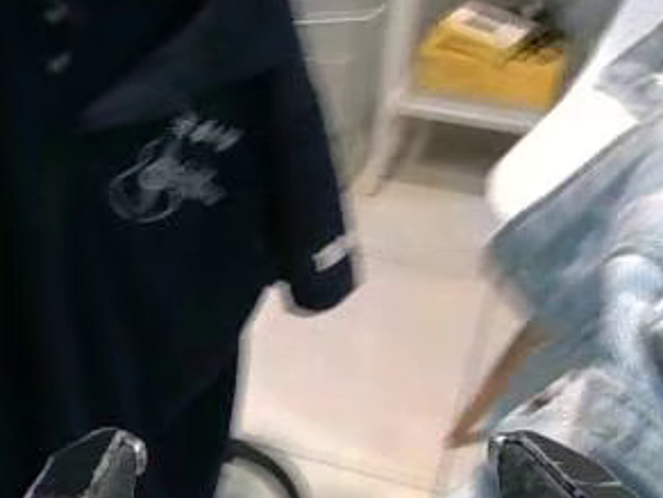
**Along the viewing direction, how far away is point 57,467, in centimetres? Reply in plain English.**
Approximately 9.2 cm.

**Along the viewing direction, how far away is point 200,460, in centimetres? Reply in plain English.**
Approximately 89.1 cm.

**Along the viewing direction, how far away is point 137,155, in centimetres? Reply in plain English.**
Approximately 68.6 cm.

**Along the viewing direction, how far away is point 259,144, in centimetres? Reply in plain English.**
Approximately 76.9 cm.

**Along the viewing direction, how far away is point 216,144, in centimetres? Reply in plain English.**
Approximately 73.3 cm.

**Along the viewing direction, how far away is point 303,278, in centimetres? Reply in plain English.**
Approximately 81.4 cm.

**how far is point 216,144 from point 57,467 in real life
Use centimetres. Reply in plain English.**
It's about 65.2 cm.

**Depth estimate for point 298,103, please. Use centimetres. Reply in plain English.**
Roughly 75.6 cm.

